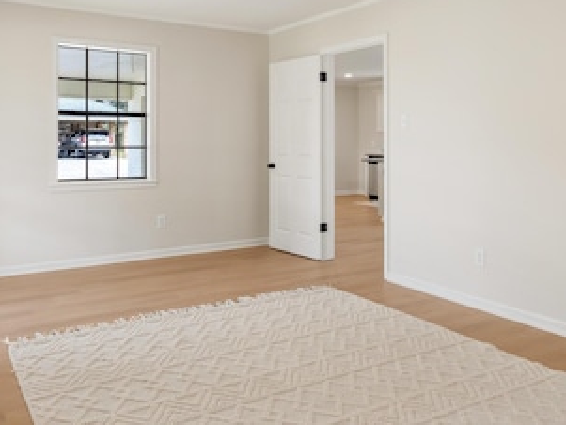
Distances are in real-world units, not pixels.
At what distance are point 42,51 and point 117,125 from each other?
1.03 metres

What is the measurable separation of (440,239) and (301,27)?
9.22 feet

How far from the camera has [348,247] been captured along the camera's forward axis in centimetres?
656

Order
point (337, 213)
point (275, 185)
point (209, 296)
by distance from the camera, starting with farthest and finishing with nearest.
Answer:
point (337, 213)
point (275, 185)
point (209, 296)

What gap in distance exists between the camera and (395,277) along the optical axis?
4.93 m

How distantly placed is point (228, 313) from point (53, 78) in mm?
2873

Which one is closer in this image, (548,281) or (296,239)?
(548,281)

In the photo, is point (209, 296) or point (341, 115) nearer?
point (209, 296)

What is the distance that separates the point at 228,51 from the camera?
612 cm

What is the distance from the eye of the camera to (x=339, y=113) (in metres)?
12.0

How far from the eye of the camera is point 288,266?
553 cm

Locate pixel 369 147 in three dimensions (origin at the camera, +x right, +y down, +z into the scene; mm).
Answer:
(1908, -1476, 12223)

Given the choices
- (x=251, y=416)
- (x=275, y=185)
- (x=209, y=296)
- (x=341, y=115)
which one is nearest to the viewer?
(x=251, y=416)

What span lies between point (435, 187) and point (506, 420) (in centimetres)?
225

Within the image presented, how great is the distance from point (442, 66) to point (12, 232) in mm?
4056

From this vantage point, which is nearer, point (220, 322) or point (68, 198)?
point (220, 322)

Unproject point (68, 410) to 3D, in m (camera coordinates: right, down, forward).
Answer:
(-1.00, 0.91, 2.62)

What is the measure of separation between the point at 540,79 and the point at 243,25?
11.1ft

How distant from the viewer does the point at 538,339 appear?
362 centimetres

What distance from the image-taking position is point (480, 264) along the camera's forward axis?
4195 mm

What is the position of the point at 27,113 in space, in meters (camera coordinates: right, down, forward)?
(-2.38, -0.93, 5.00)

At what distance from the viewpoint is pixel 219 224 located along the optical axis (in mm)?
6284

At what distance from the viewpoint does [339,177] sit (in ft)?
40.2
